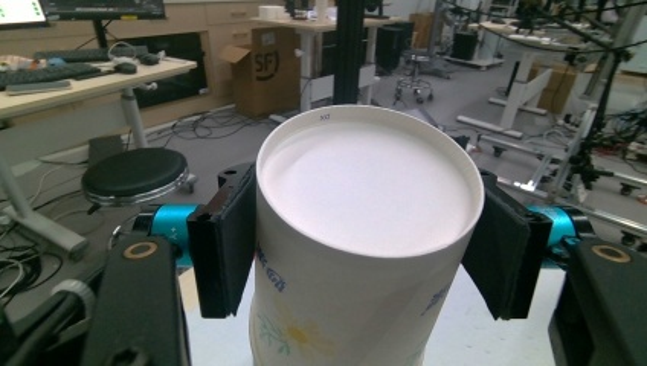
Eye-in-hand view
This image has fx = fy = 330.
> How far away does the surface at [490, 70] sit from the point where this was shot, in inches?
The surface at [490, 70] sits about 170.2 inches away.
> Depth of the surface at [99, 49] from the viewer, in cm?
Roughly 147.1 centimeters.
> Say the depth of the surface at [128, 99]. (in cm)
Roughly 160.2 centimeters from the viewpoint.
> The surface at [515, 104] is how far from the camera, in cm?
The camera is 235.6 centimeters from the surface at [515, 104].
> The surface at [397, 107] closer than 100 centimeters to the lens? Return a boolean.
False
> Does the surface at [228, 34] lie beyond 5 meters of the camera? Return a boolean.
False
